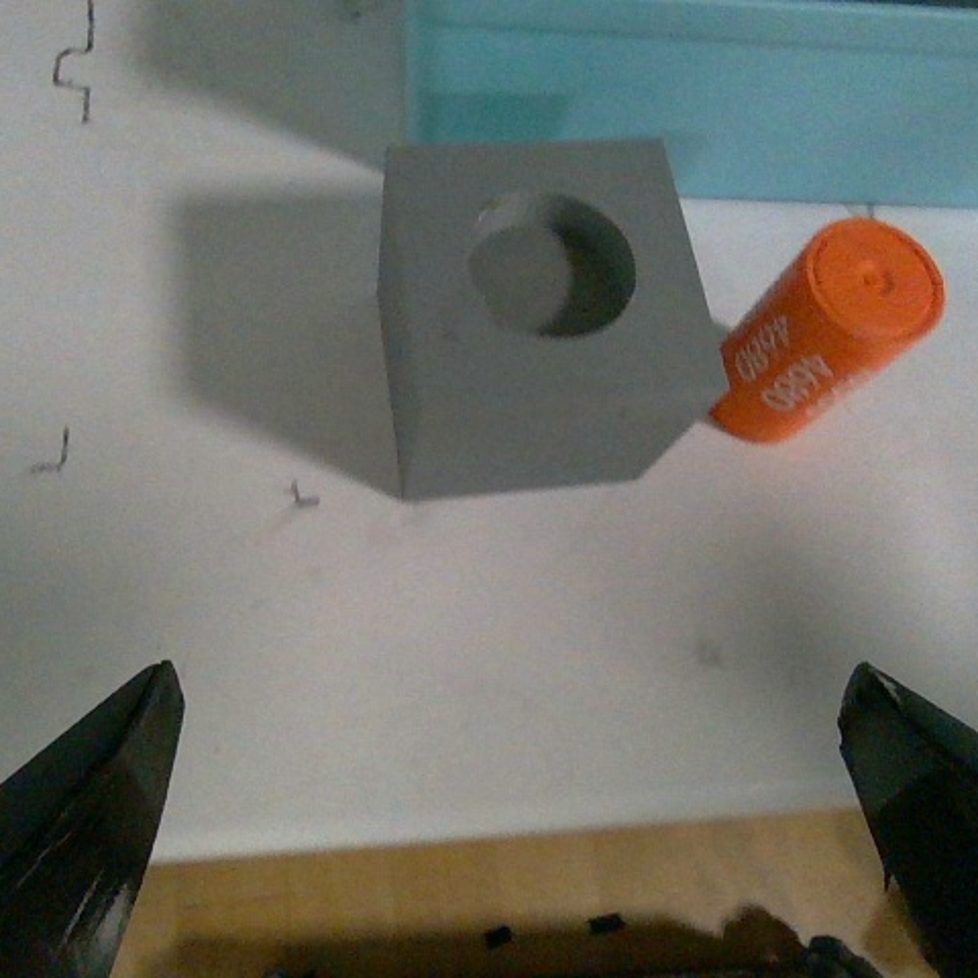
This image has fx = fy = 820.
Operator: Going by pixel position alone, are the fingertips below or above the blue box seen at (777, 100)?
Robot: below
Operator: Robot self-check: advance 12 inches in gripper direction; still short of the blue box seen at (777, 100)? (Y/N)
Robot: N
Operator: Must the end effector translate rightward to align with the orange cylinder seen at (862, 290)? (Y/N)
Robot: Y
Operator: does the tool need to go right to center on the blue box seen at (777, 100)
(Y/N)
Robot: Y
